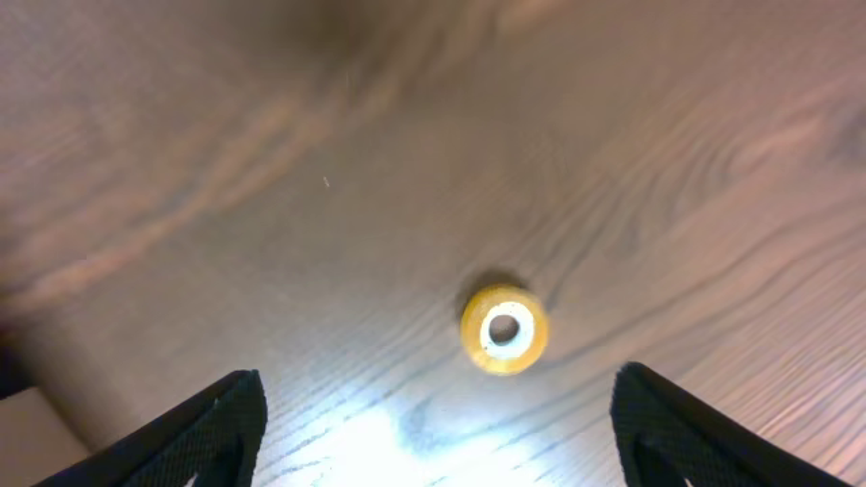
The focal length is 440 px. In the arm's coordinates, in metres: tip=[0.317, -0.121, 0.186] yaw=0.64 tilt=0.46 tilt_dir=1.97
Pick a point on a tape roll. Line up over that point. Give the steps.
Tape roll: at (506, 356)
Going straight down, the gripper lands at: (394, 298)
Gap right in the image ~ 0.072 m
Gap up in the image ~ -0.035 m
Image right, in the arm's axes = (cos(yaw), sin(yaw)) = (cos(0.64), sin(0.64)) = (0.802, 0.597)
Image up, in the arm's axes = (-sin(yaw), cos(yaw)) = (-0.597, 0.802)
Move = gap right * image right + gap up * image up = 0.072 * (0.802, 0.597) + (-0.035) * (-0.597, 0.802) = (0.079, 0.015) m
Goal = tip + move = (0.317, -0.121) + (0.079, 0.015) = (0.396, -0.106) m
Length of the move = sqrt(0.079**2 + 0.015**2) = 0.080 m
Lined up before moving (within 0.02 m)? 0.080 >= 0.02, so no
